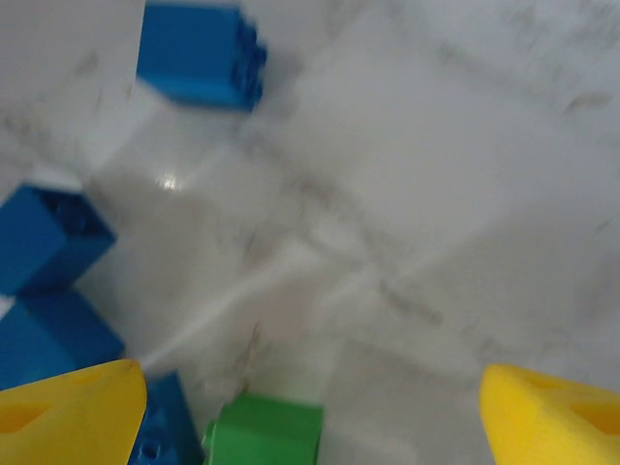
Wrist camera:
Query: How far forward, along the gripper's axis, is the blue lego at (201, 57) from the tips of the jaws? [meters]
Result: 0.087 m
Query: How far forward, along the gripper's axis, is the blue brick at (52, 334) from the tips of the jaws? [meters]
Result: 0.051 m
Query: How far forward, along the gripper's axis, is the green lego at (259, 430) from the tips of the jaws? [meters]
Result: 0.028 m
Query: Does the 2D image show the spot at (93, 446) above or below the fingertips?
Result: Below
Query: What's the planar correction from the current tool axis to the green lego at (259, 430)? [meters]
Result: Left 0.020 m / down 0.053 m
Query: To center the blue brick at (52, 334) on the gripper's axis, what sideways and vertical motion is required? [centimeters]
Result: Left 10.5 cm / down 2.8 cm
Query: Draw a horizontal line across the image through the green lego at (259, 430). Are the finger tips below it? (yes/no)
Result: No
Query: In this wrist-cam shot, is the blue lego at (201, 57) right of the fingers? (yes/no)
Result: No
